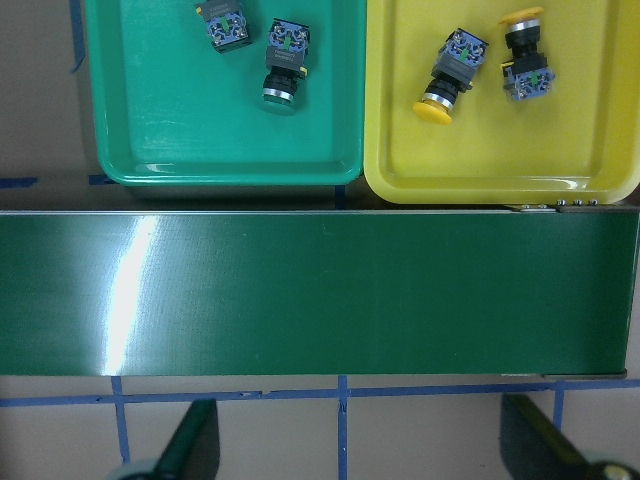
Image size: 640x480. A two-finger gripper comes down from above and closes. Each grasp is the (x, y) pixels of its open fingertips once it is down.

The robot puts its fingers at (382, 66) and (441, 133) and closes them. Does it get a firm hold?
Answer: No

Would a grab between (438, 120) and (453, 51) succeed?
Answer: No

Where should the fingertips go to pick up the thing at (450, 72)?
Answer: [[419, 65], [475, 96]]

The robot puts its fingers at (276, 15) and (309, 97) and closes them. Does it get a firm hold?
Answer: Yes

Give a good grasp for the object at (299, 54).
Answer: [[256, 63], [318, 71]]

